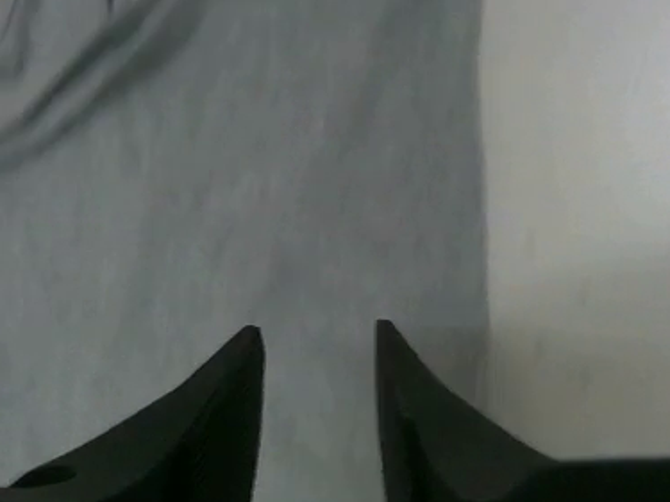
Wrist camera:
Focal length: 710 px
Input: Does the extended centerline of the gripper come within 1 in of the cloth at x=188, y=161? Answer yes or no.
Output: No
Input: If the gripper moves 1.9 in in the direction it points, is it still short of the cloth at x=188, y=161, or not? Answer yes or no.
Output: Yes
